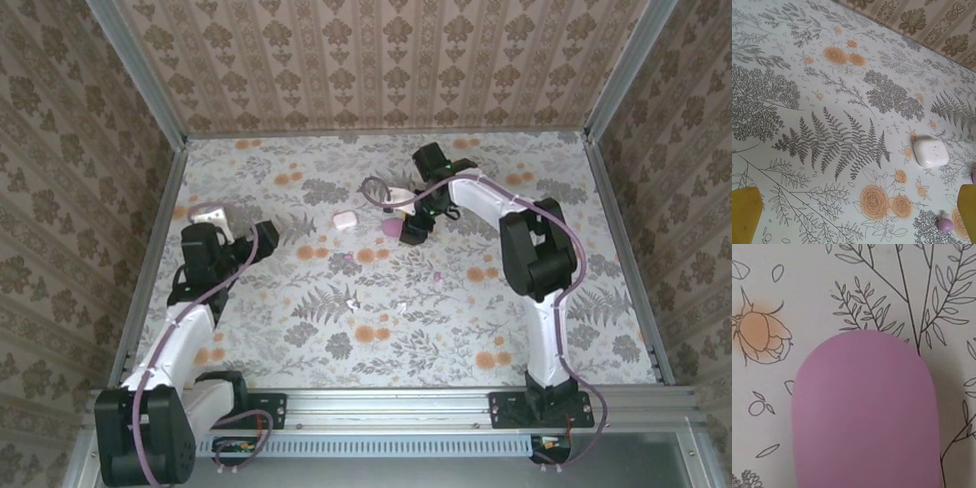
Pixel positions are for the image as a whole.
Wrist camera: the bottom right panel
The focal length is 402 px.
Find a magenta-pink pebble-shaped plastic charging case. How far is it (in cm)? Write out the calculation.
Position in the image: (866, 436)
Opposite edges: (792, 441), (939, 434)
Size in the image = sqrt((939 - 792)**2 + (441 - 434)**2) = 147 px
Actual size ~ 4.1 cm
Depth = focal length * actual size / size in the image = 402 * 4.1 / 147 = 11.2 cm
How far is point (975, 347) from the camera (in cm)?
13.5
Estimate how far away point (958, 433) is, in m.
0.13
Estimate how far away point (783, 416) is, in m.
0.13
